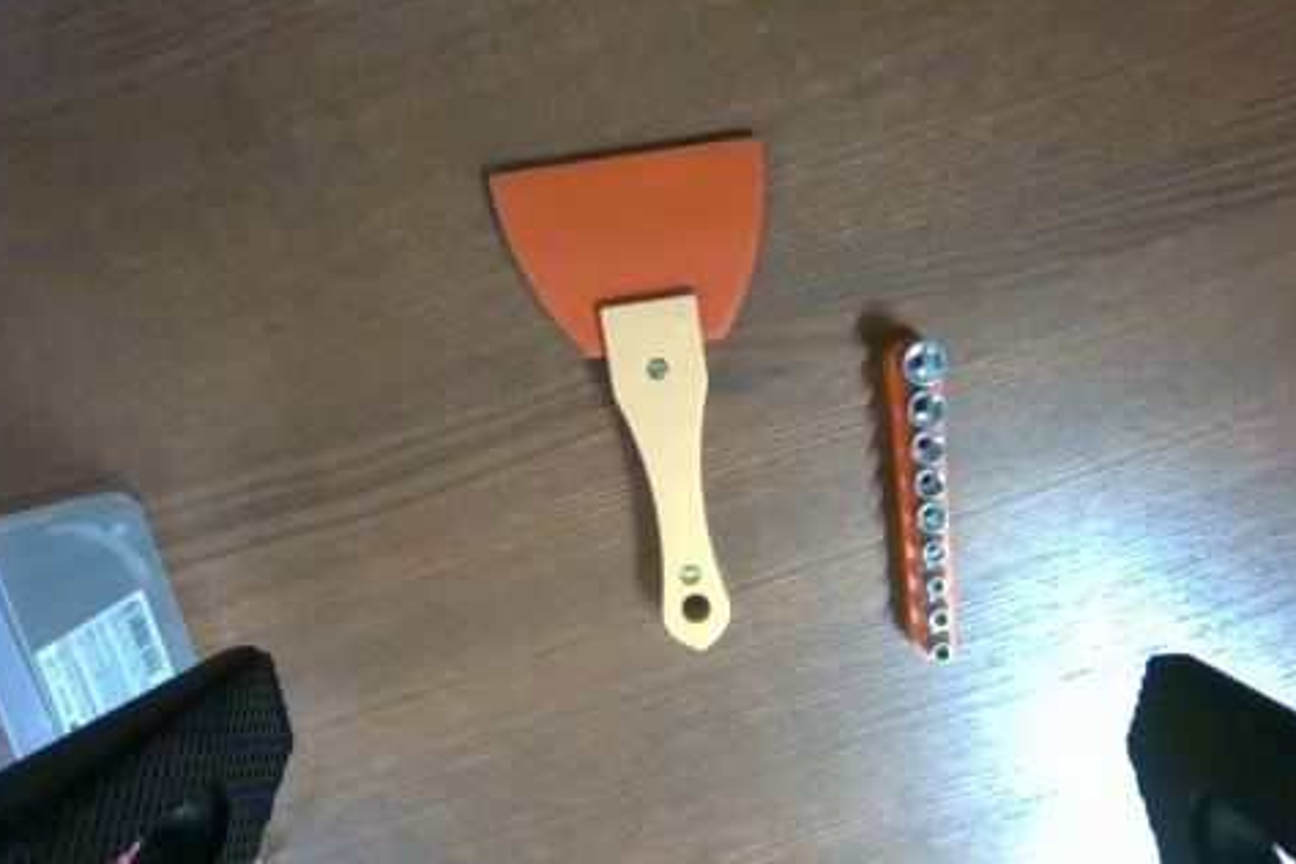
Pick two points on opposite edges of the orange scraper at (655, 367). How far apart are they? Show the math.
Actual size: about 18.2 cm
Edges: (624, 155), (696, 647)
Size in the image = sqrt((696 - 624)^2 + (647 - 155)^2) = 497 px
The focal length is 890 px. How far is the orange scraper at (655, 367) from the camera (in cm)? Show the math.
Depth = focal length * actual size / size in the image = 890 * 18.2 / 497 = 32.6 cm
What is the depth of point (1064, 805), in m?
0.353
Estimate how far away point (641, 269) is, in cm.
31.9
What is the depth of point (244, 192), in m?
0.322
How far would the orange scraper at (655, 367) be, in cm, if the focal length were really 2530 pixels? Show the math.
Depth = focal length * actual size / size in the image = 2530 * 18.2 / 497 = 92.6 cm
